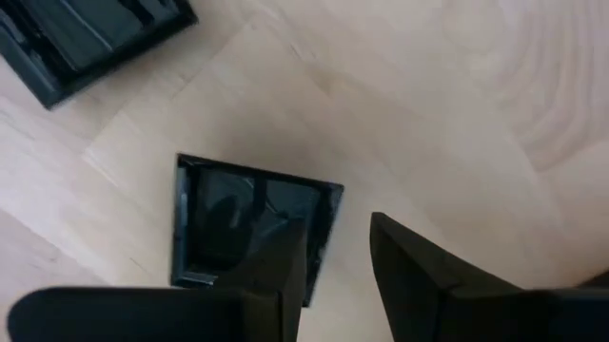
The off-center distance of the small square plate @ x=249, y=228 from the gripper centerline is 3.5 cm to the left.
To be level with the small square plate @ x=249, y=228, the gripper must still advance 2.2 cm.
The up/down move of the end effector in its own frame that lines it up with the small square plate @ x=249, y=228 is 1.4 cm down.
